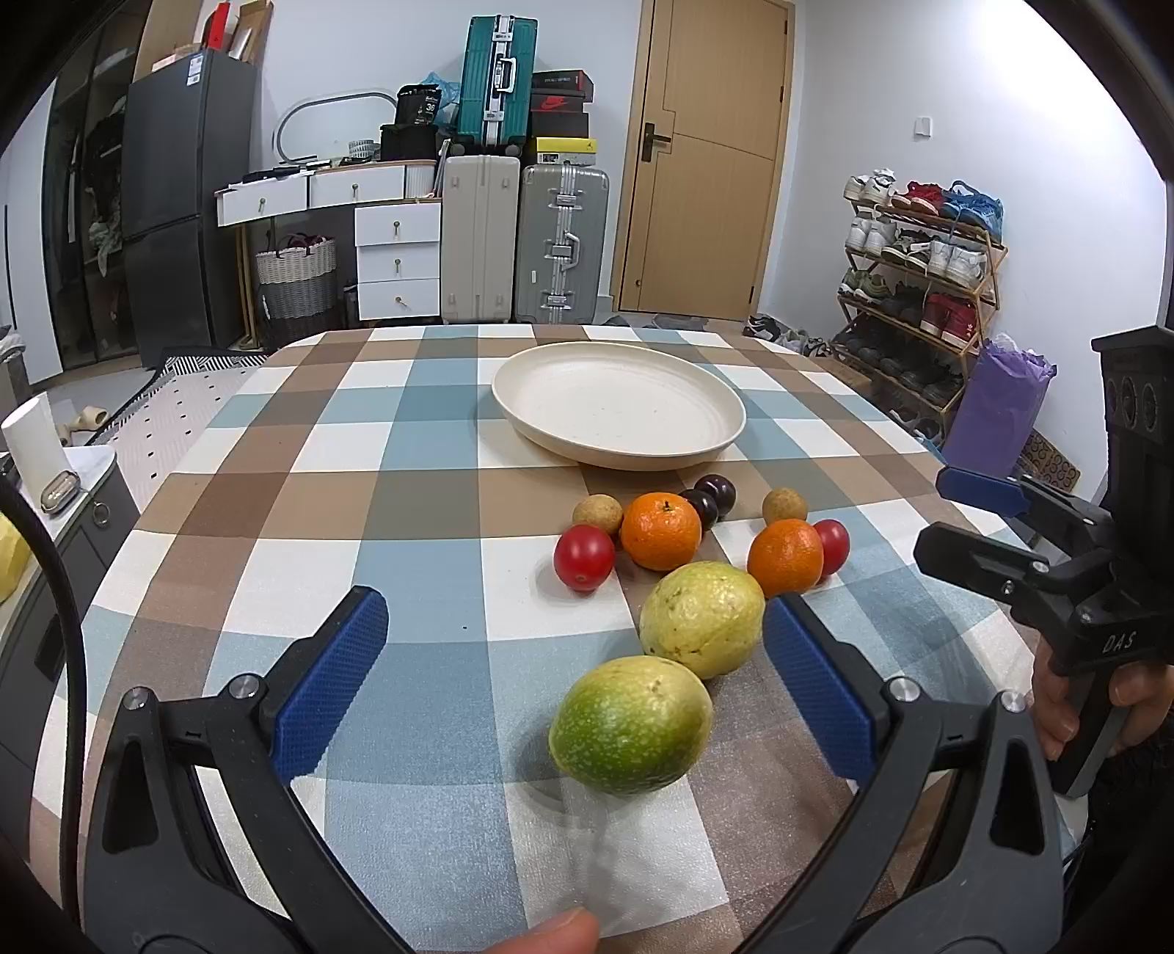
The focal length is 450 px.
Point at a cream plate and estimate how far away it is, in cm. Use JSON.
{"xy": [694, 434], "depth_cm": 37.9}
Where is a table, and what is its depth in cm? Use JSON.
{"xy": [382, 514], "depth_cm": 27.3}
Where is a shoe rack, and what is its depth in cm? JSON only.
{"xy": [918, 279], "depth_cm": 139.8}
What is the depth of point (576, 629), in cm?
21.8
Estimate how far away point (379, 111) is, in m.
1.63
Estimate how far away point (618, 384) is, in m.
0.44
